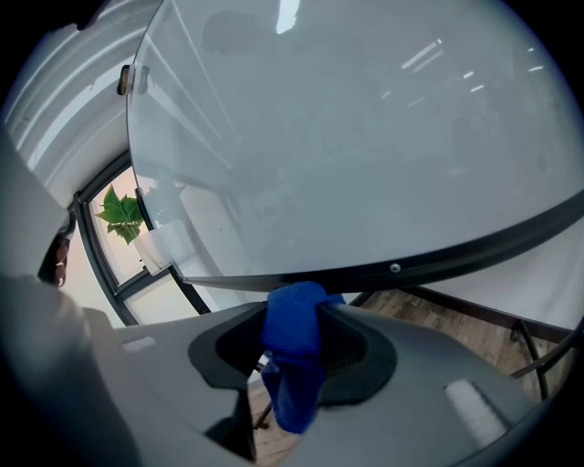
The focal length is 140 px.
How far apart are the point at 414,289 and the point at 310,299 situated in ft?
3.86

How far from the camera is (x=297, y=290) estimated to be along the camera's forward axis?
9.6cm

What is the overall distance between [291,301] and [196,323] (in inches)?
2.40

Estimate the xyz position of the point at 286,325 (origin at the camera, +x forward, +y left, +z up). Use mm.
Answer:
(82, 3, -60)

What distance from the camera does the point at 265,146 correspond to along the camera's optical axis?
0.236ft

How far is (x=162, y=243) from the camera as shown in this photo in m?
0.27

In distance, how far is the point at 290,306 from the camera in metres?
0.09

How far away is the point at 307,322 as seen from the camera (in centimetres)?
8.5

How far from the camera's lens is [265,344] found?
0.256ft

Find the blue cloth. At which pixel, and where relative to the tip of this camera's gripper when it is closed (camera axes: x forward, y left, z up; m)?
[295,351], offset (-0.034, -0.009, -0.022)

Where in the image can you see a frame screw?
(394, 267)

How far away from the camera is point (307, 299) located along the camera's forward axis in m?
0.09

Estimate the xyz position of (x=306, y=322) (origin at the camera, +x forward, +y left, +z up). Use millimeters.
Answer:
(84, -10, -60)

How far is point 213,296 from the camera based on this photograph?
55.8 cm

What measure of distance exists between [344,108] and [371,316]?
111 millimetres
